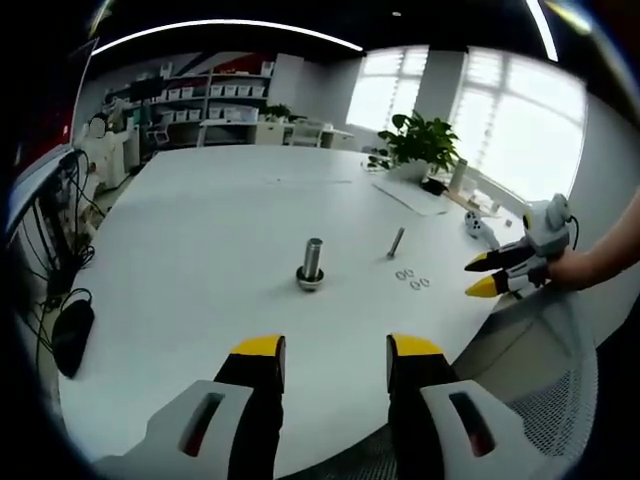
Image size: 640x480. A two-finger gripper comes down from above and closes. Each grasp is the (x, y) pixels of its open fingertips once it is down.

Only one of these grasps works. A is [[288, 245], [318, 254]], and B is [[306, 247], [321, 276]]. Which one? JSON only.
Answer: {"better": "B", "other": "slips"}

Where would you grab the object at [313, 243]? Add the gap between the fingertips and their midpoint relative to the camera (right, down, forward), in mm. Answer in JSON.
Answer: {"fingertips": [[294, 259], [327, 264]], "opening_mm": 41, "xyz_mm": [-26, 23, 262]}

